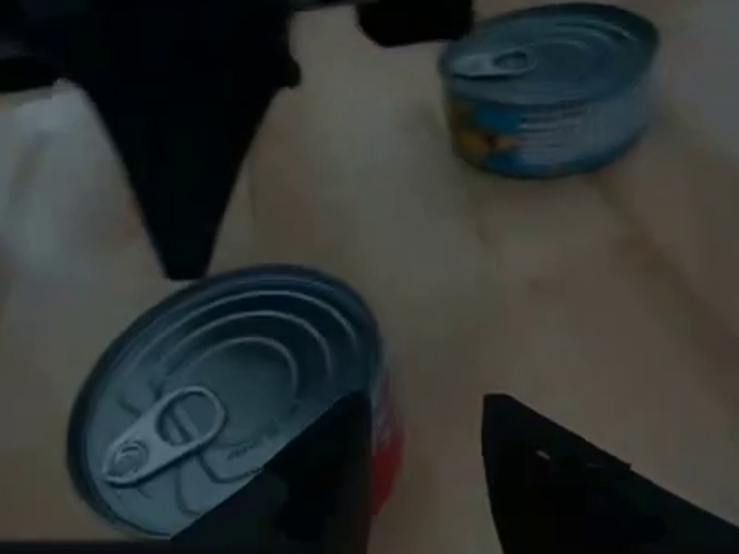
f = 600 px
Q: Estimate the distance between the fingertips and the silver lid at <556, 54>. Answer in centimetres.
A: 18.9 centimetres
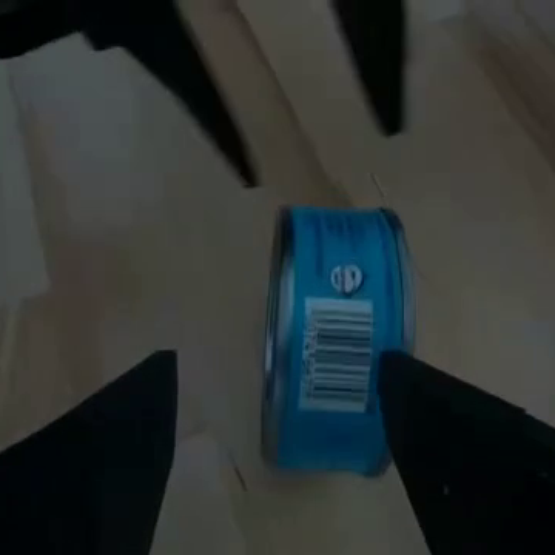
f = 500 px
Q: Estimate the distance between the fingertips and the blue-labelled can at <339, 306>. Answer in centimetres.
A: 2.7 centimetres
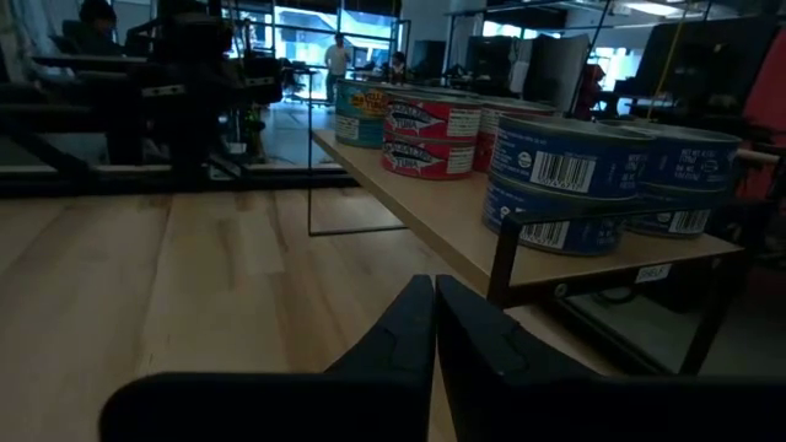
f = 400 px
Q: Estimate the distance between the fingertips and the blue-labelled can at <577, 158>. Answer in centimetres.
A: 13.1 centimetres
